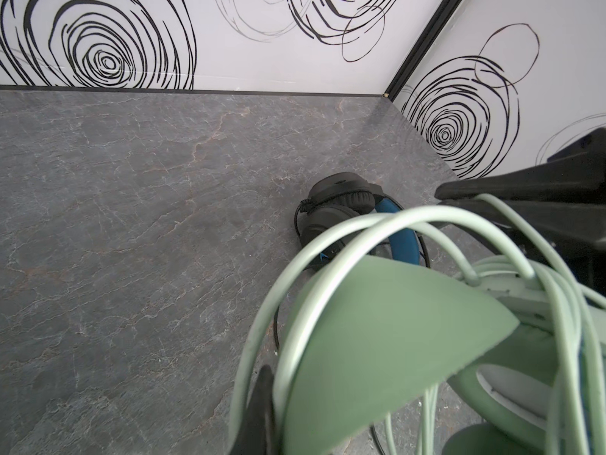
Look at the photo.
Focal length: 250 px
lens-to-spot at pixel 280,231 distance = 15.3 inches
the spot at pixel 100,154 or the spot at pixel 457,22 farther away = the spot at pixel 457,22
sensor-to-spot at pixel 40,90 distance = 14.1 inches
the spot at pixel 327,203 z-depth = 14.0 inches
